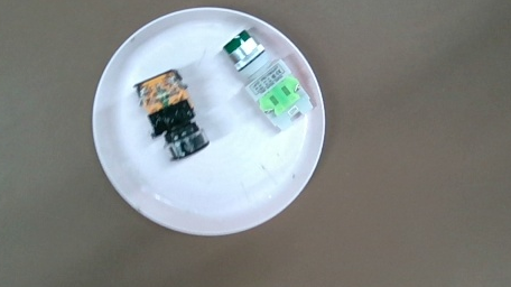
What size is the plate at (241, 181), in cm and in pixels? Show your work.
Actual size ≈ 18.5 cm
Edge pixels: (93, 121), (324, 121)
Size in the image = 324 - 93 = 231 px
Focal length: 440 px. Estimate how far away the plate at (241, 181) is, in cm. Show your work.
Distance from the camera = focal length * actual size / size in the image = 440 * 18.5 / 231 = 35.2 cm
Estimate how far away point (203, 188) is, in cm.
37.5
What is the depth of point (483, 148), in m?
0.399
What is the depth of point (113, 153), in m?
0.353
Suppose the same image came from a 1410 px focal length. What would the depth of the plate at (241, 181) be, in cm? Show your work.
Distance from the camera = focal length * actual size / size in the image = 1410 * 18.5 / 231 = 112.9 cm
